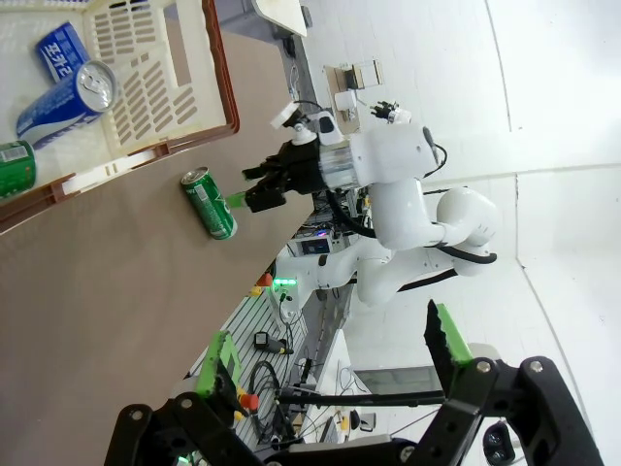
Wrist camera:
Operator: How far back from the lens is the spot at pixel <517, 117>?
Robot: roughly 12.4 feet
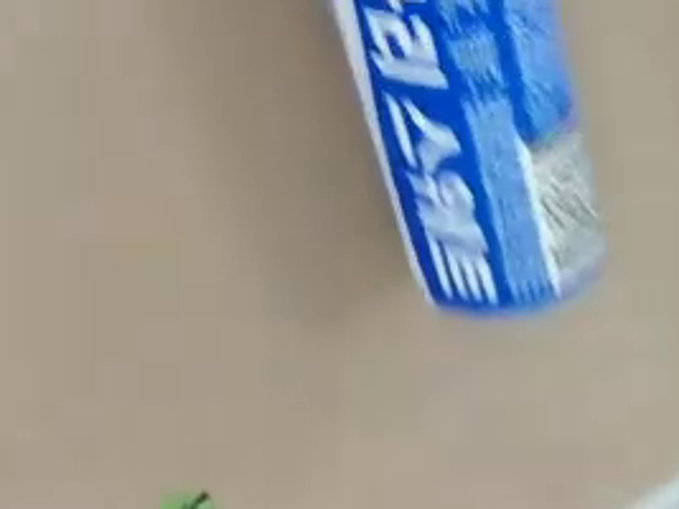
Operator: How far back from the lens is the spot at pixel <128, 146>?
Robot: roughly 0.8 feet
